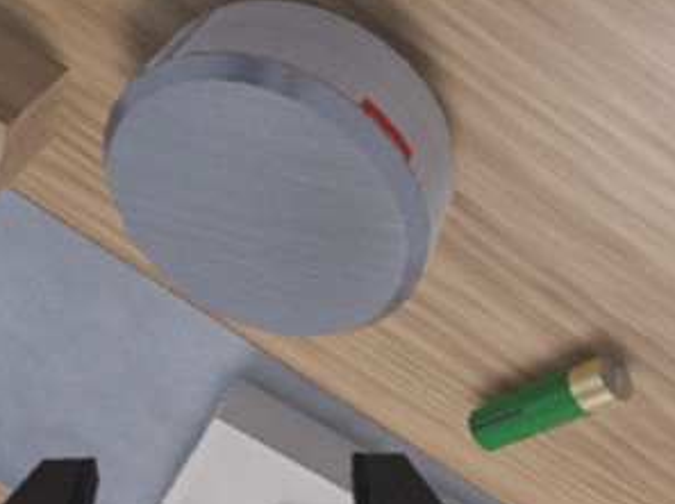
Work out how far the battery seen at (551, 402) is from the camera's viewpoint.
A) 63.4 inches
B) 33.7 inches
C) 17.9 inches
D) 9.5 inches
D
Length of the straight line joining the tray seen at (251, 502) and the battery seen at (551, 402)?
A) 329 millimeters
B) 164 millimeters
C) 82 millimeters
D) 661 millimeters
B
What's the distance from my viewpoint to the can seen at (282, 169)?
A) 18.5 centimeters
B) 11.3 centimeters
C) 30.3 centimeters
A
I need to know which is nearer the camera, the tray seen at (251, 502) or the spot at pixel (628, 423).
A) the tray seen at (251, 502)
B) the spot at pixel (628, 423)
B
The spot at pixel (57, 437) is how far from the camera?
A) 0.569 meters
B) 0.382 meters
B
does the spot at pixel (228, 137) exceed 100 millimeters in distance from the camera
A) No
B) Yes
B
